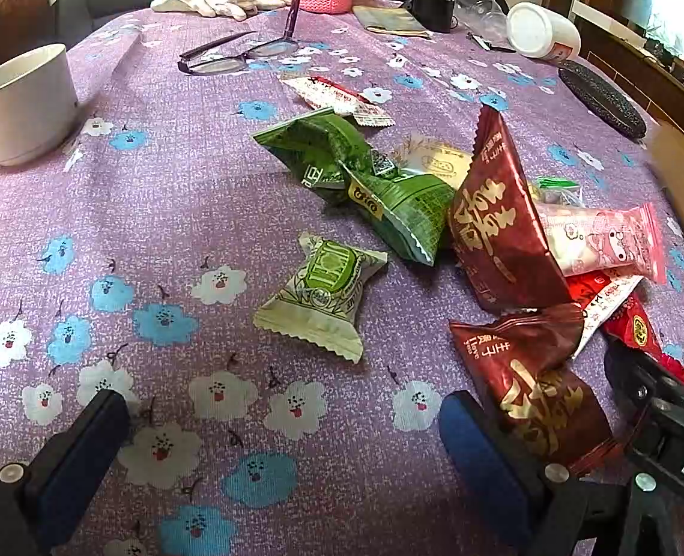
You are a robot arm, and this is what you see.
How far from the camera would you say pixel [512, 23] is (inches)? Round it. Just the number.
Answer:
16
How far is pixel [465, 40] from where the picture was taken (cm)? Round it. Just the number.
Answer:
41
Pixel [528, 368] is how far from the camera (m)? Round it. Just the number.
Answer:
0.10
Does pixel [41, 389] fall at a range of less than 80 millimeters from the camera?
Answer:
No.
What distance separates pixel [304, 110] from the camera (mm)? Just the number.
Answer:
225
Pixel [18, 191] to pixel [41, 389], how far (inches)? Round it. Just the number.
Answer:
6
